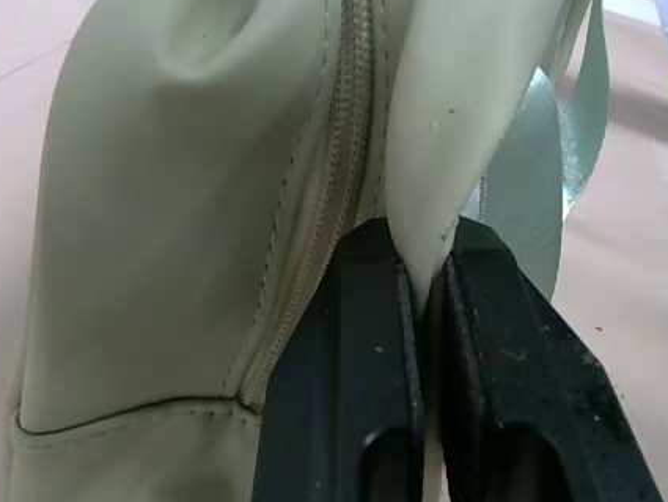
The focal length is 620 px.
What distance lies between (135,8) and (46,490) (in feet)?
0.29

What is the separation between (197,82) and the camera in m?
0.08

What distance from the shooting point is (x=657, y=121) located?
435mm

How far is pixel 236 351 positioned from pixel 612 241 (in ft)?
0.86

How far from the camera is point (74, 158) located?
0.09 metres

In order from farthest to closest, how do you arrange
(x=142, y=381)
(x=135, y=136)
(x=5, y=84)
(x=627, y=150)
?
(x=627, y=150)
(x=5, y=84)
(x=142, y=381)
(x=135, y=136)

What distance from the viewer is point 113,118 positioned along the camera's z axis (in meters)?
0.09

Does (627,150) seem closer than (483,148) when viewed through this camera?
No

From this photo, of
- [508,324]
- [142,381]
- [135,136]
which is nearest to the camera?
[508,324]

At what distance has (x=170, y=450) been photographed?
117 mm

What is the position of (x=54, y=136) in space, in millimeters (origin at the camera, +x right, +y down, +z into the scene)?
(-40, -17, 89)

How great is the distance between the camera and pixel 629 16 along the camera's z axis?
27.29 inches

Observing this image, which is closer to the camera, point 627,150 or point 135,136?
point 135,136

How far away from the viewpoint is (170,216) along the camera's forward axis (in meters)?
0.09

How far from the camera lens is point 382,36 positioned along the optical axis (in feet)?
0.30

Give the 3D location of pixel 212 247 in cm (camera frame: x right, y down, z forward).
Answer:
(-1.9, -0.1, 9.8)

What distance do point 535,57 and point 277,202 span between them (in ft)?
0.15

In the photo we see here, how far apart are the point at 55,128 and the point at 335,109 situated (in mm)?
41

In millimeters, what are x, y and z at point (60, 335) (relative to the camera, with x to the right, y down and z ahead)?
(-43, 13, 101)

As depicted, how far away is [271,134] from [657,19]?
79.7 cm

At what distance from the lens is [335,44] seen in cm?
9.0
